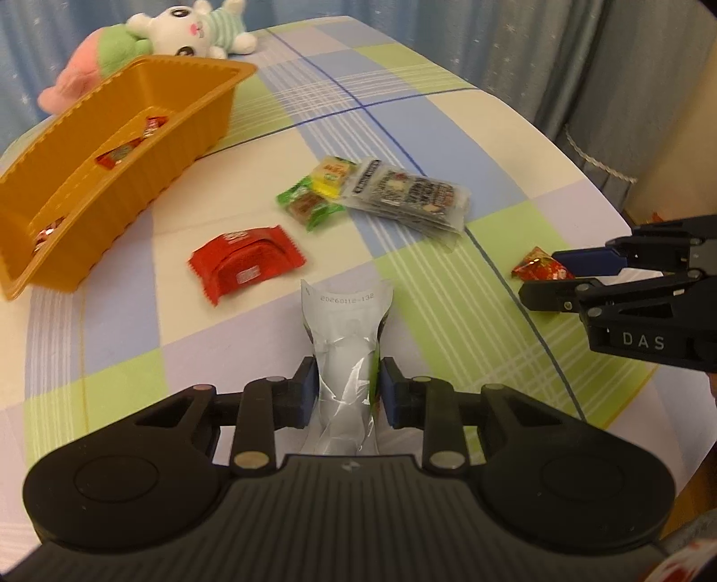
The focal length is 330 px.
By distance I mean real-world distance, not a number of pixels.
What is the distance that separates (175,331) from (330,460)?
0.548 ft

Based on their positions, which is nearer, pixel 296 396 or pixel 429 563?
pixel 429 563

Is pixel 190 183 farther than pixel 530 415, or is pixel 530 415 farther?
pixel 190 183

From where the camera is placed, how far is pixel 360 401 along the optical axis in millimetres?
134

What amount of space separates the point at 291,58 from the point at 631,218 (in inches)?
55.75

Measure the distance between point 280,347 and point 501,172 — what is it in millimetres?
231

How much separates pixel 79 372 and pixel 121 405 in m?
0.049

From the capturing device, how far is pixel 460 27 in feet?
2.065

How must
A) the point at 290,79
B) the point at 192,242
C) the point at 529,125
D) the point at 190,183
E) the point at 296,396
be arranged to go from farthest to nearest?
1. the point at 290,79
2. the point at 529,125
3. the point at 190,183
4. the point at 192,242
5. the point at 296,396

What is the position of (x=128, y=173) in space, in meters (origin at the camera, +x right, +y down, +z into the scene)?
(-0.160, -0.080, 0.194)

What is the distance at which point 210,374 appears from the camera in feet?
0.577

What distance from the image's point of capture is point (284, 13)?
1.724ft

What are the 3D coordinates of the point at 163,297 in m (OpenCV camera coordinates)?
(-0.127, 0.009, 0.202)

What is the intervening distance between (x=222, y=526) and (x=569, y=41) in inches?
52.88

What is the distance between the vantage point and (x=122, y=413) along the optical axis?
6.29 inches

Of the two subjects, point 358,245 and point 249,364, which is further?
point 358,245

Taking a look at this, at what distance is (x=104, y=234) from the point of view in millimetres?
207

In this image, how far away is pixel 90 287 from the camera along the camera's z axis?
0.674ft

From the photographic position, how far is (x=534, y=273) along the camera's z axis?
7.65 inches

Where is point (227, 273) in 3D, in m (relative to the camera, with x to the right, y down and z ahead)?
(-0.071, -0.006, 0.186)

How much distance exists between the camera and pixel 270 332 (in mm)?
190

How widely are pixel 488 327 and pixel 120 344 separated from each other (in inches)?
9.36

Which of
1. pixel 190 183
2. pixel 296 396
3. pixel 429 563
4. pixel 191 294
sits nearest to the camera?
pixel 429 563
